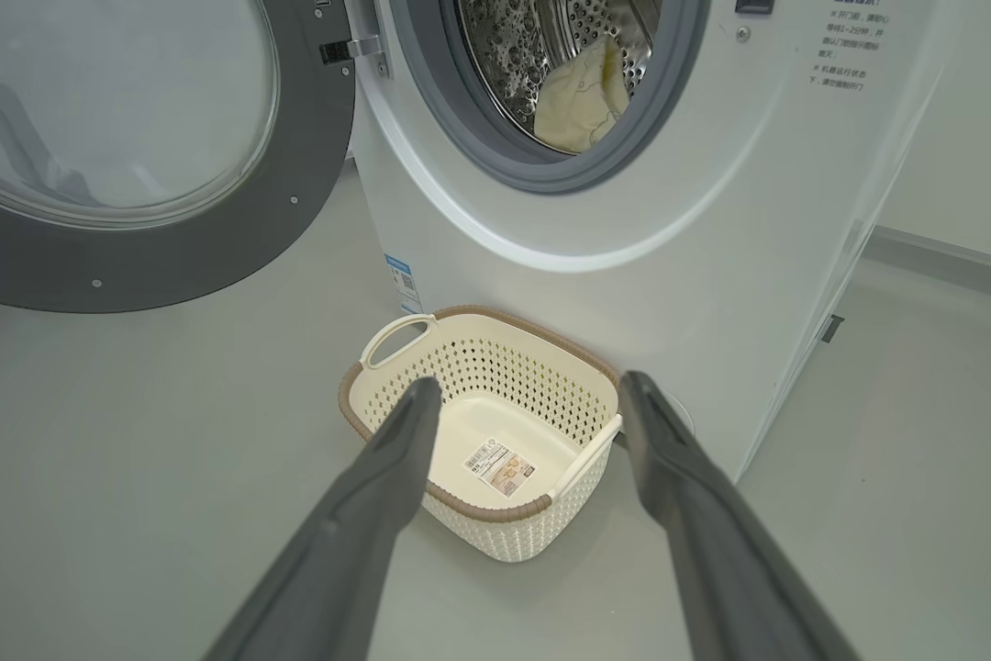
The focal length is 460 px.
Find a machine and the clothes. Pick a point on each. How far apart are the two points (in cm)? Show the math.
Machine: pixel (679, 256), depth ~ 37.3 cm
Clothes: pixel (579, 97), depth ~ 51.2 cm
Gap across the image ~ 21.2 cm
Depth gap = 51.2 - 37.3 = 13.9 cm
Distance = sqrt(gap across the image**2 + depth gap**2) = sqrt(21.2**2 + 13.9**2) = 25.4 cm
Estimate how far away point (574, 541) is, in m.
0.484
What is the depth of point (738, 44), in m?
0.280
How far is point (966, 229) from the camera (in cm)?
74.4
